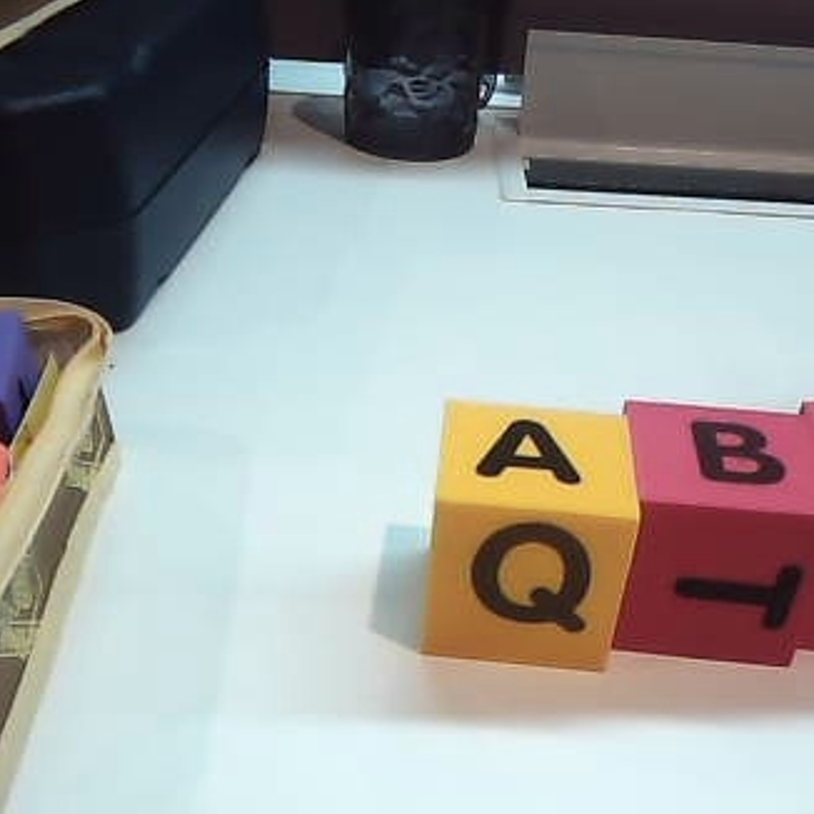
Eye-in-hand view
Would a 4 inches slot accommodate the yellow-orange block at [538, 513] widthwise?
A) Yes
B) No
A) Yes
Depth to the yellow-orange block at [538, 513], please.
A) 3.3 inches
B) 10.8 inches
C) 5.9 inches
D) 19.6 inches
B) 10.8 inches
